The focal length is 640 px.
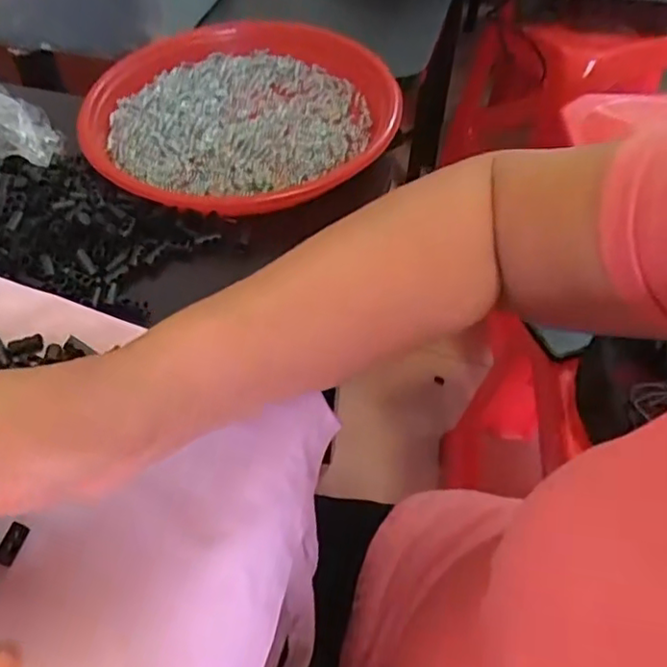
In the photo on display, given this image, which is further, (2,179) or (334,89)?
(334,89)

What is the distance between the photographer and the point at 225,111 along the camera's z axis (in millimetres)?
493

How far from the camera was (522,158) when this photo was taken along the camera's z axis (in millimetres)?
351

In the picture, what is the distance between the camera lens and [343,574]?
1.731 ft

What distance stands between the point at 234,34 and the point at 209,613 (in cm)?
46.0

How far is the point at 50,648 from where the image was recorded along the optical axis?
10.13 inches

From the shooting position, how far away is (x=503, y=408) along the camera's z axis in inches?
44.70

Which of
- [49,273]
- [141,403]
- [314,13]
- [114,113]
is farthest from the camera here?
[314,13]

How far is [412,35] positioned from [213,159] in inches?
24.55

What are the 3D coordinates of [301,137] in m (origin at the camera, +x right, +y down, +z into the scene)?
(-0.025, -0.147, 0.471)

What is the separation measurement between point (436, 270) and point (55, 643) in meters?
0.242

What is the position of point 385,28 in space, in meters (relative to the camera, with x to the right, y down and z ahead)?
(0.073, -0.445, 0.924)

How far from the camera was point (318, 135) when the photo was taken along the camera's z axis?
1.556 ft

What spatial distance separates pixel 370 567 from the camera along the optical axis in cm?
45.5

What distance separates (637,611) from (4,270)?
36.0 centimetres

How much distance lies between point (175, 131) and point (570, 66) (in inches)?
36.20

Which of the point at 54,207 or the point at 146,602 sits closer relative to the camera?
the point at 146,602

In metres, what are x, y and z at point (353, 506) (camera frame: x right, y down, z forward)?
(0.014, 0.146, 0.558)

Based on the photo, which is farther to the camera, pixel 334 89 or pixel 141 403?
pixel 334 89

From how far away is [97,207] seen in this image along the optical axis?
1.307ft

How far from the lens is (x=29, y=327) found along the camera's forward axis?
34.1 centimetres

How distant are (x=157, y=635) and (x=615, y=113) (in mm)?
992

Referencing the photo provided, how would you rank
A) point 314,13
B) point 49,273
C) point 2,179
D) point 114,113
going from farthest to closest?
1. point 314,13
2. point 114,113
3. point 2,179
4. point 49,273
